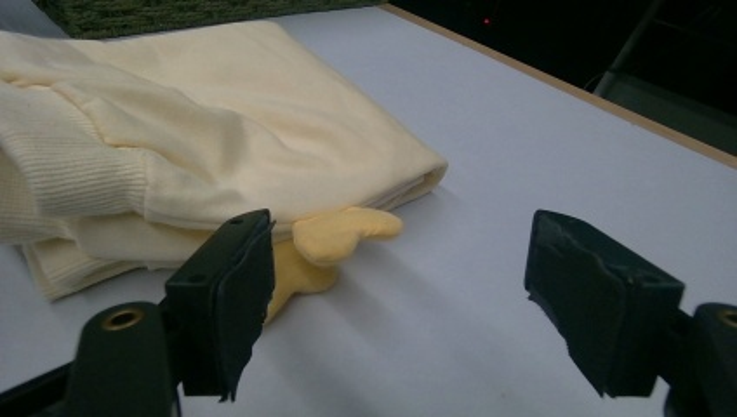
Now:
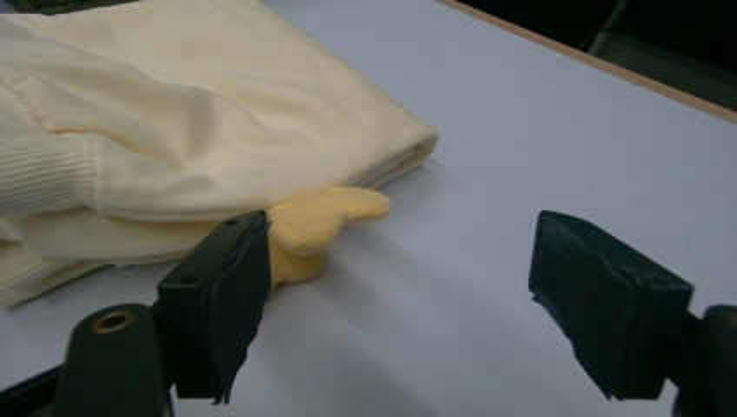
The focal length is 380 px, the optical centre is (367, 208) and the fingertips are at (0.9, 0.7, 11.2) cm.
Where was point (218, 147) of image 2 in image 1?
[248, 166]
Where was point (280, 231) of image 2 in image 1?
[303, 244]
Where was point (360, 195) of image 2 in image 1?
[375, 215]
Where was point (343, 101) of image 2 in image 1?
[361, 129]
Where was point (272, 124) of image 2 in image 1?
[296, 147]
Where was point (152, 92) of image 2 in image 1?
[194, 115]
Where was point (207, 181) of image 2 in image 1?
[239, 195]
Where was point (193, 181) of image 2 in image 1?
[227, 195]
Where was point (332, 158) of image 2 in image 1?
[350, 181]
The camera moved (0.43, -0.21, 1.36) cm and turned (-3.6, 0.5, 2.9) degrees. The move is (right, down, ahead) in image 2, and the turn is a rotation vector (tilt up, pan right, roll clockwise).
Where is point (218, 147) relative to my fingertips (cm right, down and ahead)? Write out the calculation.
Same point in image 1: (248, 166)
Lens distortion: small
Without the rotation = (248, 166) rotated by (3.6, -0.5, -2.9) degrees = (241, 148)
Parallax in x = 241 − 218 = 23 px
Pixels from centre = 241 − 367 = -126 px
Depth = (focal length × move right − pixels from centre × move ahead) / parallax = (380 × 0.43 − (-126) × 1.36) / 23 = (163.4 − (-171.36)) / 23 = 334.76 / 23 = 14.6 cm
Right of the camera = (x − centre x) × depth / focal length = (218 − 367) × 14.6 / 380 = -5.7 cm
Down from the camera = (y − centre y) × depth / focal length = (147 − 208) × 14.6 / 380 = -2.3 cm
From the fingertips = (right, down, depth) − fingertips = (-5.7, -2.3, 14.6) − (0.9, 0.7, 11.2) = (-6.6, -3.0, 3.4) cm
Would the fingertips close on that exact spot? no
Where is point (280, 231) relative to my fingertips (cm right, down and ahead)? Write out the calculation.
Same point in image 1: (303, 244)
Lens distortion: small
Without the rotation = (303, 244) rotated by (3.6, -0.5, -2.9) degrees = (301, 223)
Parallax in x = 301 − 280 = 21 px
Pixels from centre = 301 − 367 = -66 px
Depth = (focal length × move right − pixels from centre × move ahead) / parallax = (380 × 0.43 − (-66) × 1.36) / 21 = (163.4 − (-89.76)) / 21 = 253.16 / 21 = 12.1 cm
Right of the camera = (x − centre x) × depth / focal length = (280 − 367) × 12.1 / 380 = -2.8 cm
Down from the camera = (y − centre y) × depth / focal length = (231 − 208) × 12.1 / 380 = 0.7 cm
From the fingertips = (right, down, depth) − fingertips = (-2.8, 0.7, 12.1) − (0.9, 0.7, 11.2) = (-3.7, 0.0, 0.9) cm
Would the fingertips close on that exact spot? maybe
